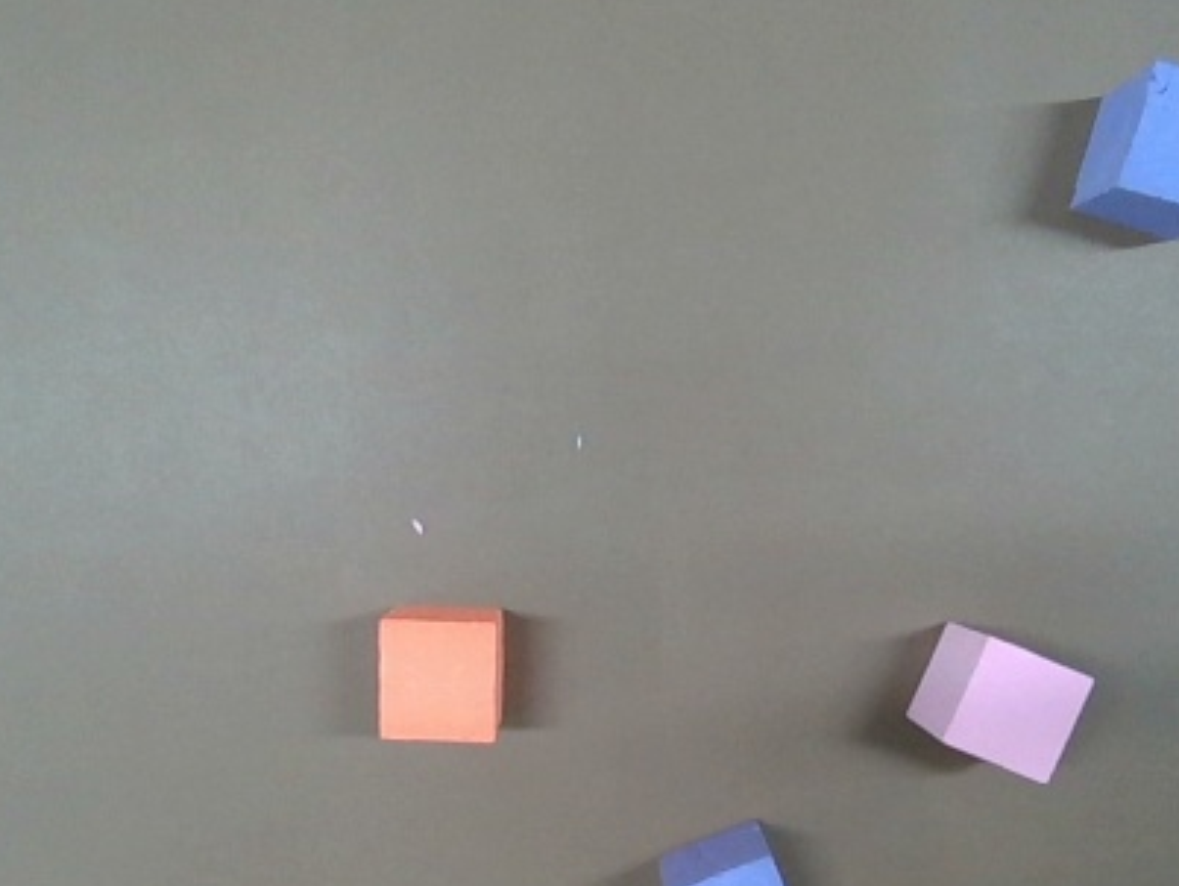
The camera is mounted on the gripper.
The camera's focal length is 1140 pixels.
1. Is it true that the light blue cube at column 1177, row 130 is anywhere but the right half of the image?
no
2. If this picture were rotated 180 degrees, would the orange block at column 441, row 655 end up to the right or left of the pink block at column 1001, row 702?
right
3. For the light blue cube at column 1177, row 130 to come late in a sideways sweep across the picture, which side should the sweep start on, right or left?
left
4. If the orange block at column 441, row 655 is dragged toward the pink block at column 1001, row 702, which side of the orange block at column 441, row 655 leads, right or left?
right
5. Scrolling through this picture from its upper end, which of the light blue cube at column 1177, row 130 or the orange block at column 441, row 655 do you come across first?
the light blue cube
